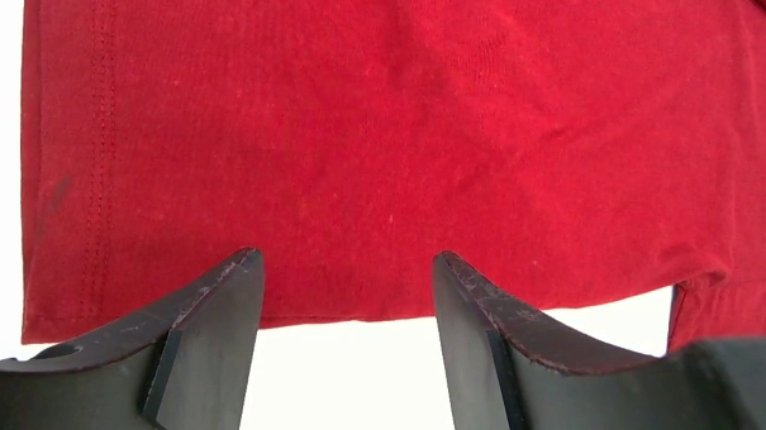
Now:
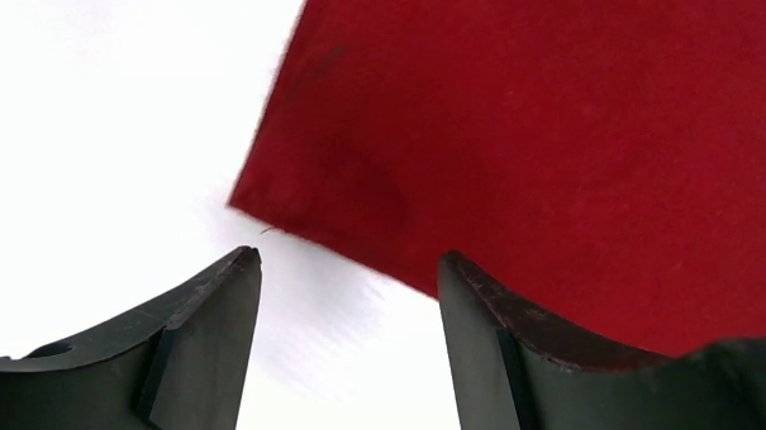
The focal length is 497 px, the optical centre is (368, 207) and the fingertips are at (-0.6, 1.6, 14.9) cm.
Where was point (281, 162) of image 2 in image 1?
[58, 283]
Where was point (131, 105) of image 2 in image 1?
out of view
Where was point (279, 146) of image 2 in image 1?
[49, 273]
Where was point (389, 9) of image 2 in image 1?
[93, 136]
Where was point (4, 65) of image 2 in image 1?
out of view
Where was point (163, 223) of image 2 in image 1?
out of view
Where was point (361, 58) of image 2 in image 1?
[89, 178]
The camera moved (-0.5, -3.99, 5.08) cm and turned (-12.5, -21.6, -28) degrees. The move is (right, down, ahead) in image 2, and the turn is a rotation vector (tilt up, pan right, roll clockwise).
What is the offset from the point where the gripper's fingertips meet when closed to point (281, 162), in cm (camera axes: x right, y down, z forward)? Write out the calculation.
In image 1: (58, 283)
Lens distortion: small
With the camera's turn undone = (58, 283) rotated by (12.5, 21.6, 28) degrees = (294, 80)
Shift in y = 80 - 162 = -82 px
Pixels from centre = 80 - 207 = -127 px
Depth = (focal length * move down - pixels from centre * move ahead) / shift = (497 * (-3.99) - (-127) * 5.08) / (-82) = (-1983.03 - (-645.16)) / (-82) = -1337.87 / (-82) = 16.3 cm
Right of the camera = (x - centre x) * depth / focal length = (281 - 368) * 16.3 / 497 = -2.9 cm
Down from the camera = (y - centre y) * depth / focal length = (162 - 207) * 16.3 / 497 = -1.5 cm
Offset = (right, down, depth) - fingertips = (-2.9, -1.5, 16.3) - (-0.6, 1.6, 14.9) = (-2.3, -3.1, 1.4) cm
Is that point where the fingertips would close? no
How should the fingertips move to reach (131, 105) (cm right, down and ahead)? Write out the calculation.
In image 1: out of view, so can't triangulate
Depth by eye ≈ 16.2 cm
Right of the camera = (x - centre x) * depth / focal length = (131 - 368) * 16.2 / 497 = -7.7 cm
Down from the camera = (y - centre y) * depth / focal length = (105 - 207) * 16.2 / 497 = -3.3 cm
Offset = (right, down, depth) - fingertips = (-7.7, -3.3, 16.2) - (-0.6, 1.6, 14.9) = (-7.1, -4.9, 1.3) cm
Is that point where the fingertips would close? no
